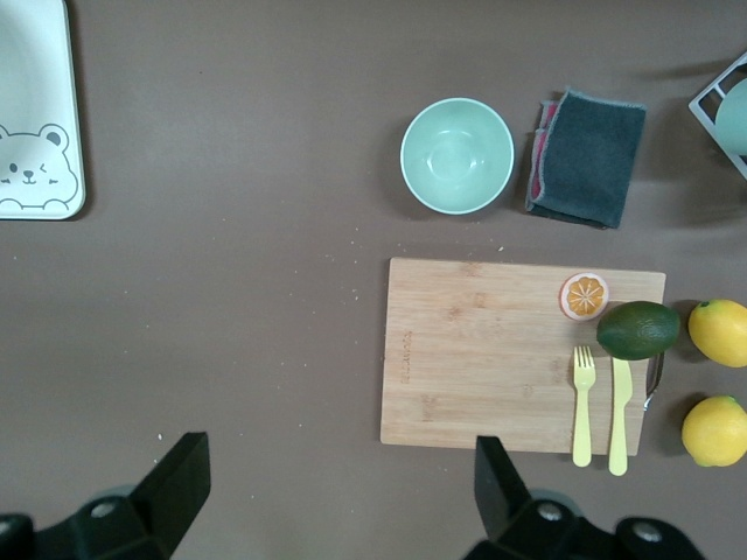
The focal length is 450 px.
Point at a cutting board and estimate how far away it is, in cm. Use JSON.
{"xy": [481, 337], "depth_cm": 54.7}
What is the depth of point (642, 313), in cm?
47.8
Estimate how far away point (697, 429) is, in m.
0.532
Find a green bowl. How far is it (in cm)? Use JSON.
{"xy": [458, 145], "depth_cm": 50.6}
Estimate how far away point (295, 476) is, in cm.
59.7
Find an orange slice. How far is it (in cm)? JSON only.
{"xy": [585, 294], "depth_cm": 53.1}
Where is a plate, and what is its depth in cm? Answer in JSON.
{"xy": [42, 187], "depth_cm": 53.8}
